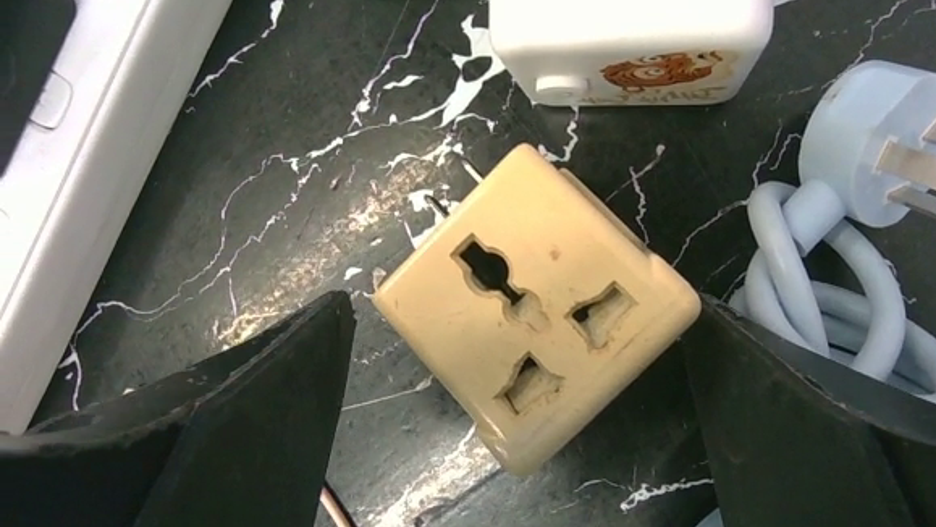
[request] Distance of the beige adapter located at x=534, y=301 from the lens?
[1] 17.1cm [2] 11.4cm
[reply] 2
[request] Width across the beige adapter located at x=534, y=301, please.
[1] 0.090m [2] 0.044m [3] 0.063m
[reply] 2
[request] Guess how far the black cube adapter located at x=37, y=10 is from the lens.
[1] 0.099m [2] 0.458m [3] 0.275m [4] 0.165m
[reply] 4
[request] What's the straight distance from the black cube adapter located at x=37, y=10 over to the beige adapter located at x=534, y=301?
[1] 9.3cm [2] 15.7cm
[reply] 2
